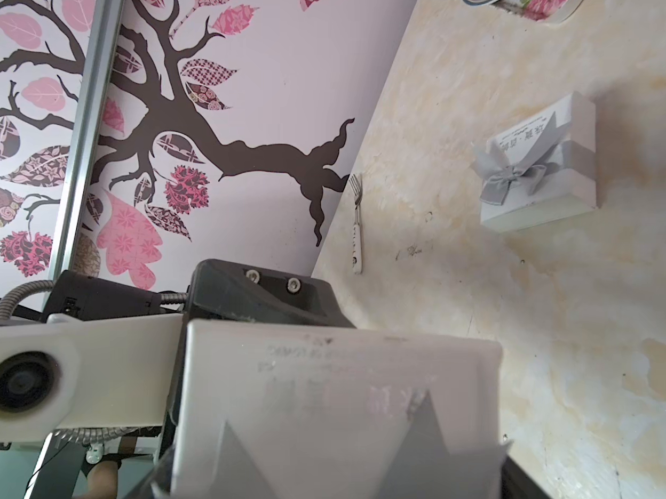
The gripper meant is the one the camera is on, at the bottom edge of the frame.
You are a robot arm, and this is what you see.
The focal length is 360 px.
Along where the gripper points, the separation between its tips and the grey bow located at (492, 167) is 8.9 inches.
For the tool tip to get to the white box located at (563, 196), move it 5.7 inches right, 0.8 inches up and 6.4 inches forward.
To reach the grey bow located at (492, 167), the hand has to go right.
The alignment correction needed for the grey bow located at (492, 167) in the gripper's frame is 4.9 inches right and 0.9 inches up.
